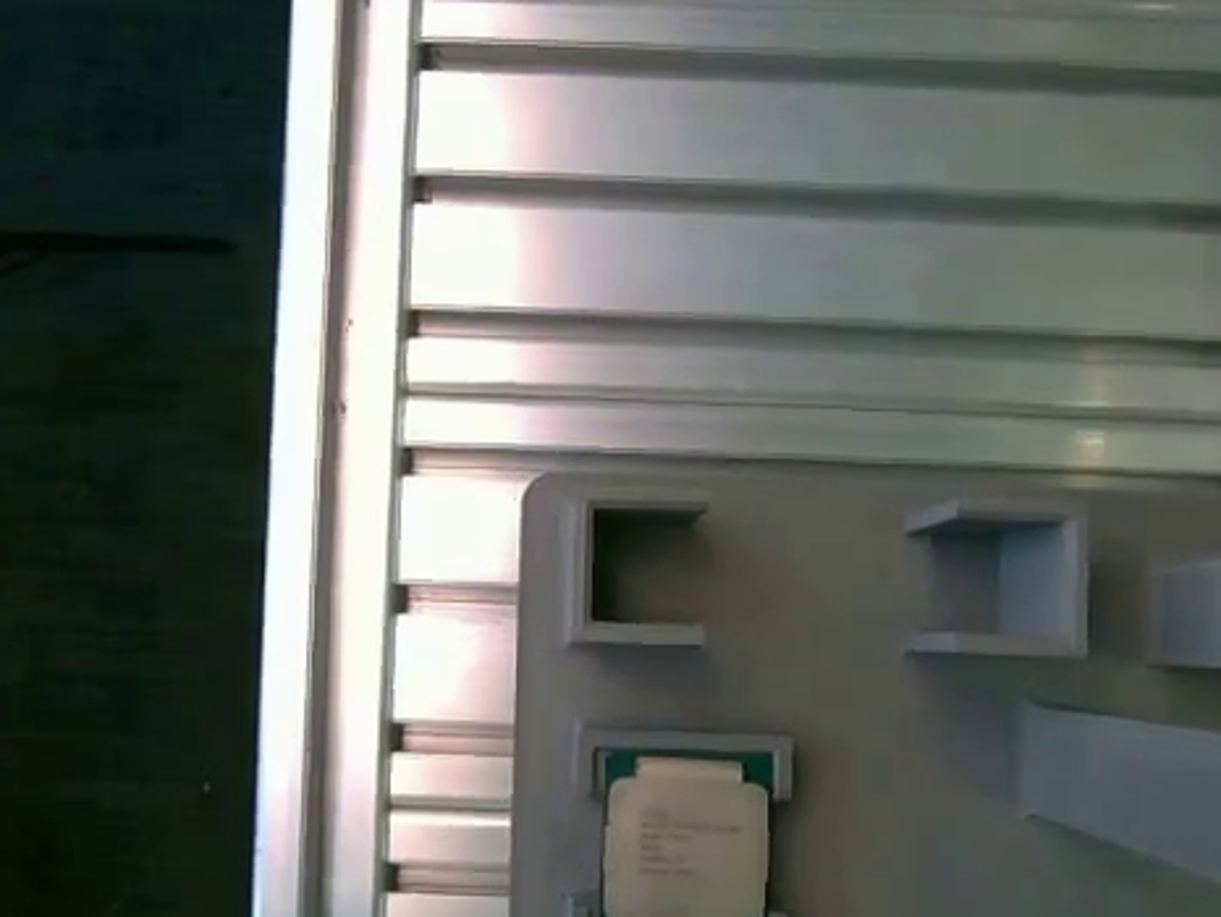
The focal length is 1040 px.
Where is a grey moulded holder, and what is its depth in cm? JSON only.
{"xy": [1010, 559], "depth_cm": 28.3}
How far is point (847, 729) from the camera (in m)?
0.290
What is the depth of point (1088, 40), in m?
0.301
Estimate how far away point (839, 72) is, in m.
0.304
